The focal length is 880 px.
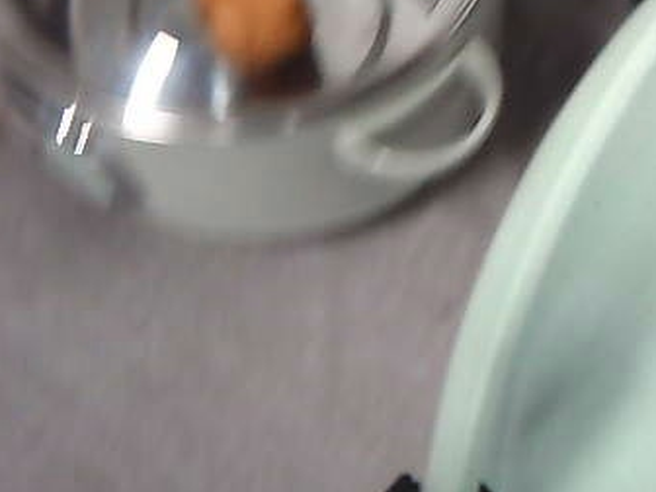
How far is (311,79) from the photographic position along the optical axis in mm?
451

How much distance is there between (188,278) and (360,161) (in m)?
0.148

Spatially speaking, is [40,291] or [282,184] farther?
[40,291]

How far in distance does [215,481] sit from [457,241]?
0.562 feet

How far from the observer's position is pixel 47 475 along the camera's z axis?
440mm

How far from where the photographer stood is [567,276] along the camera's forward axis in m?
0.128

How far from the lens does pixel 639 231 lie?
13.6cm

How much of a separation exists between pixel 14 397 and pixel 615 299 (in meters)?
0.382

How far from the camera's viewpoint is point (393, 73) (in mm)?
345

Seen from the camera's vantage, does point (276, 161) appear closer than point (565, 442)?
No

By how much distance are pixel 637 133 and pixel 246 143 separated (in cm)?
23.4

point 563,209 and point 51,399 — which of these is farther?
point 51,399

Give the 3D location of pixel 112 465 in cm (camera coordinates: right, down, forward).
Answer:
(-10.3, 10.6, 43.8)

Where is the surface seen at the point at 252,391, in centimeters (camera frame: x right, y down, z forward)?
(-3.7, 7.2, 44.2)

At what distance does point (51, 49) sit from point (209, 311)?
0.145 meters

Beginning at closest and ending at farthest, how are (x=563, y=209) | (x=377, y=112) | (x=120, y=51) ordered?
1. (x=563, y=209)
2. (x=377, y=112)
3. (x=120, y=51)

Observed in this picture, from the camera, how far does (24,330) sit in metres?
0.468

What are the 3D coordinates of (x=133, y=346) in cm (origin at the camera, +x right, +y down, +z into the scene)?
(-9.7, 5.1, 45.9)

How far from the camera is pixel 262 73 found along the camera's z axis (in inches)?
16.96

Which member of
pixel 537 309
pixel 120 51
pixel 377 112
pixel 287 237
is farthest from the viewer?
pixel 120 51

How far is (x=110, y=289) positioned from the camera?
1.546 ft

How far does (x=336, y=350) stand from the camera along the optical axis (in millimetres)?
445

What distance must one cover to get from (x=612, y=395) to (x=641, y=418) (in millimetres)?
10
